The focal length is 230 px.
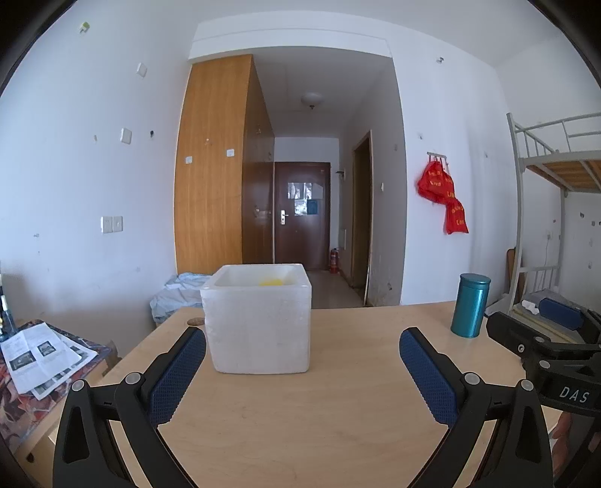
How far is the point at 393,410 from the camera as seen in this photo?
0.267 metres

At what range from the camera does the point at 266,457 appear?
196 millimetres

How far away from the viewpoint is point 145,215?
1.261 meters

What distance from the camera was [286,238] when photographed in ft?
13.944

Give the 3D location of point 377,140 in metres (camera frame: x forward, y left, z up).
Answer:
(2.097, -0.792, 1.269)

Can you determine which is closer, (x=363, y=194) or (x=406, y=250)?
(x=406, y=250)

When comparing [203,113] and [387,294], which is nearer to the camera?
[203,113]

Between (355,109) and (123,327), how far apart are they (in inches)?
135.77

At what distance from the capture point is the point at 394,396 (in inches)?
11.67

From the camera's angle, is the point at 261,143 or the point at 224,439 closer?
the point at 224,439

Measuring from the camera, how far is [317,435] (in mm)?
235

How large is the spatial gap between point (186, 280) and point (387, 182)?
76.70 inches

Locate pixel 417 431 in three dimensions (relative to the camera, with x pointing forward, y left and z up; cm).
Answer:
(21.7, -15.5, -22.8)

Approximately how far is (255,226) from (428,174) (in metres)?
1.693

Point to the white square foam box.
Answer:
(259, 323)

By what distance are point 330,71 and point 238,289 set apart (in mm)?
2483

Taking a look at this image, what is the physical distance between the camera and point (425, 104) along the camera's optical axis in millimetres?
1442

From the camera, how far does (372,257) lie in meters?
2.434
